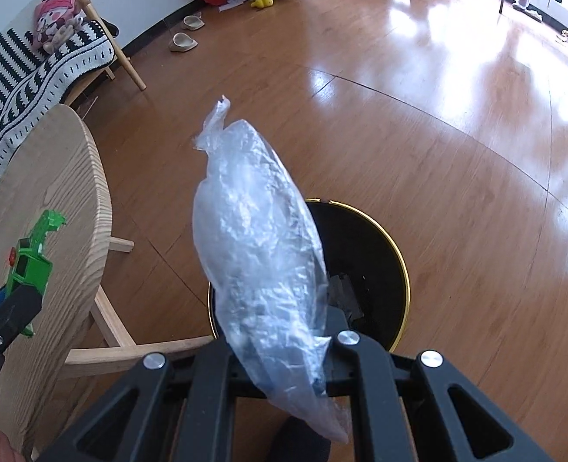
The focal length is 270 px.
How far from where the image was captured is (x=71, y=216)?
0.175m

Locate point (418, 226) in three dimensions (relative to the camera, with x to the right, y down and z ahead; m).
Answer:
(0.304, -0.009, 0.550)

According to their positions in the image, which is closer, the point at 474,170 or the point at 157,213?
the point at 474,170

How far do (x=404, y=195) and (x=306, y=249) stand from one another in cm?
58.3

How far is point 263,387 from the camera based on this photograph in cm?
6.7

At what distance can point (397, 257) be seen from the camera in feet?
0.950

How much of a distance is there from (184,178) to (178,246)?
219mm

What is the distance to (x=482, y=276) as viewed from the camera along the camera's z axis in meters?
0.472

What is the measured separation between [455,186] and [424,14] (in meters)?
1.170

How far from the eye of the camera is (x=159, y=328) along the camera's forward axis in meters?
0.587

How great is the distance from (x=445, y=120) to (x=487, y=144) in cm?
15.1

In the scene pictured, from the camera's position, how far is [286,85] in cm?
82.1

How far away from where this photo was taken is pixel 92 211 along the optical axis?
170 millimetres

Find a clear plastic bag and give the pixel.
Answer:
(256, 260)

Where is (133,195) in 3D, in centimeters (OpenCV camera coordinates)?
(-50.1, -11.2, 78.0)

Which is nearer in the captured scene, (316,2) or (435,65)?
(435,65)

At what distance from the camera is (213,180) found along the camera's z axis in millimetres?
88

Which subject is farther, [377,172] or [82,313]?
[377,172]
